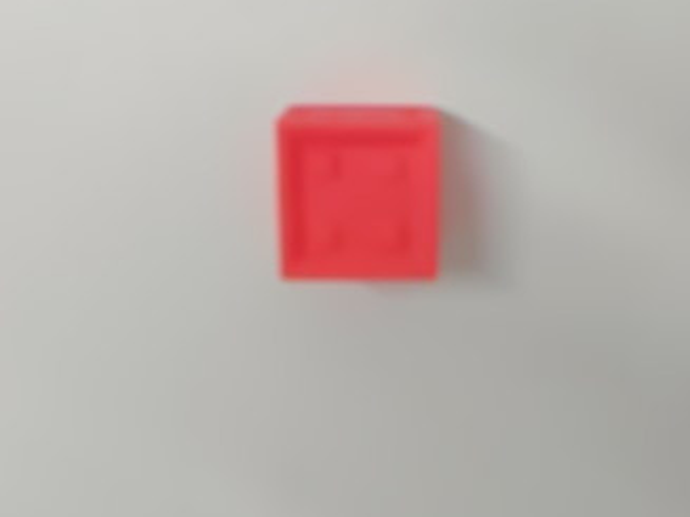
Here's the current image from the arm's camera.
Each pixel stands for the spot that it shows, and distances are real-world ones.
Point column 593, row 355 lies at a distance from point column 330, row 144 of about 0.139 metres.
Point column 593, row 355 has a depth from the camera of 0.411 metres.
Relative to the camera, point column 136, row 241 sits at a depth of 0.408 metres.
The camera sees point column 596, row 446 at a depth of 0.418 metres.
